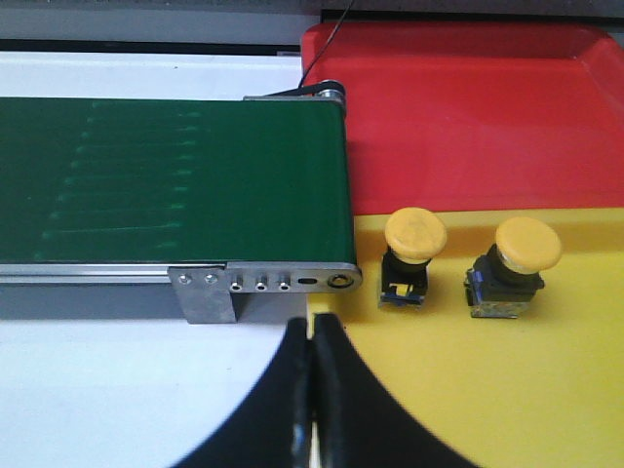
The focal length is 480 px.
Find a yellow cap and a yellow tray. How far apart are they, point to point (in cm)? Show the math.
Yellow cap: at (414, 231), depth ≈ 28.7 cm
Yellow tray: at (523, 392), depth ≈ 30.5 cm
Offset across the image ≈ 12.4 cm
Depth offset = 30.5 − 28.7 = 1.8 cm
Distance = √(offset across the image² + depth offset²) = √(12.4² + 1.8²) = 12.5 cm
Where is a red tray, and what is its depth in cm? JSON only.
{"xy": [473, 116], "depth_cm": 46.9}
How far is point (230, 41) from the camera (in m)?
0.523
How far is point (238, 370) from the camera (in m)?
0.314
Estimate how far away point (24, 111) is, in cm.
35.5
